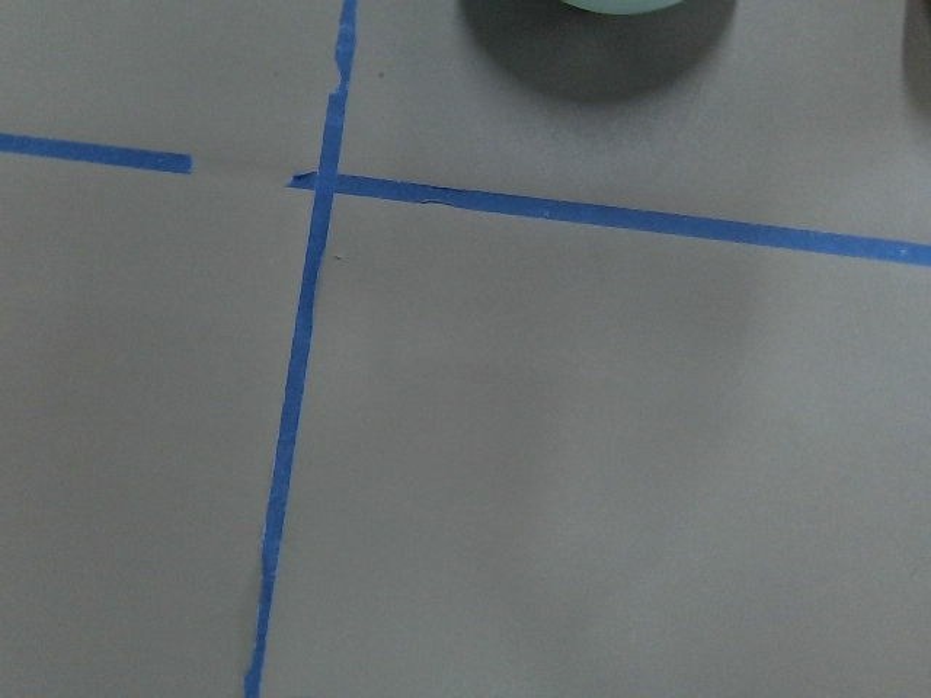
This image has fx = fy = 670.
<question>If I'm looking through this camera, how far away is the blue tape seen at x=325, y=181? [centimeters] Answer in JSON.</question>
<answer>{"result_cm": 34.2}</answer>
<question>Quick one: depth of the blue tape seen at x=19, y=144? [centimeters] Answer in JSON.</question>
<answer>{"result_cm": 35.5}</answer>
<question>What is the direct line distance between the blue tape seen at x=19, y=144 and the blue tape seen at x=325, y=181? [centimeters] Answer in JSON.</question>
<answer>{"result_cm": 16.7}</answer>
